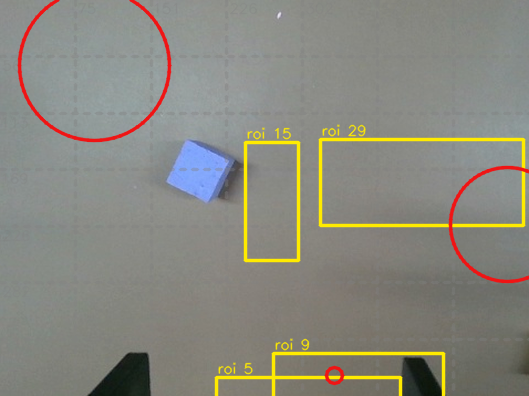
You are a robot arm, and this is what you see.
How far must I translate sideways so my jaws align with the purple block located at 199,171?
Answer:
left by 120 millimeters
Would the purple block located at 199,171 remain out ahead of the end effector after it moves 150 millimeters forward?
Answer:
yes
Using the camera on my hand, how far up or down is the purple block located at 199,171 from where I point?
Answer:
up by 87 millimeters
